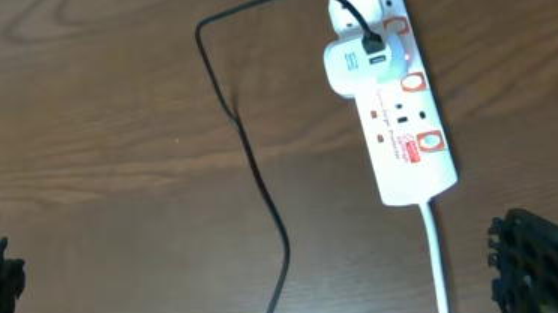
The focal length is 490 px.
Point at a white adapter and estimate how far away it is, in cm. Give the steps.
Location: (380, 80)
Edge pixels: (377, 180), (450, 157)
Size in pixels = sqrt((450 - 377)^2 + (180 - 157)^2) = 77 px
Physical size: about 6.5 cm
Distance = focal length * physical size / size in pixels = 490 * 6.5 / 77 = 41.4 cm
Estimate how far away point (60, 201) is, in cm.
58.8
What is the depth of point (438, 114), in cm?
44.1
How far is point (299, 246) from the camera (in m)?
0.47
